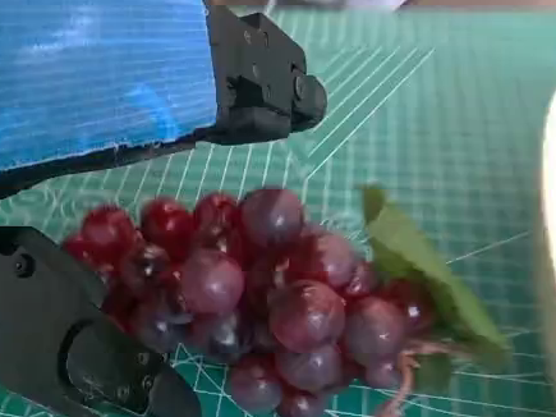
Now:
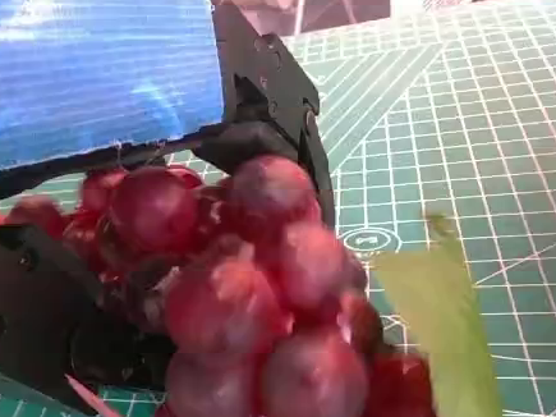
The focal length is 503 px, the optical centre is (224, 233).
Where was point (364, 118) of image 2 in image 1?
[354, 114]
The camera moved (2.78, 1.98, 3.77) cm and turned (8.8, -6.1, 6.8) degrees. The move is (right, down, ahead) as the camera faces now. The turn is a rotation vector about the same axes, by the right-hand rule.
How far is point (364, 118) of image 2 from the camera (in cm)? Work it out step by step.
Same point in image 1: (354, 114)
Lens distortion: small
Without the rotation = (354, 114) rotated by (-8.8, 6.1, -6.8) degrees = (398, 173)
Parallax in y = 173 - 118 = 55 px
Pixels from centre = 173 - 233 = -60 px
Depth = (focal length * move down - pixels from centre * move ahead) / parallax = (503 * 1.98 - (-60) * 3.77) / 55 = (995.94 - (-226.2)) / 55 = 1222.14 / 55 = 22.2 cm
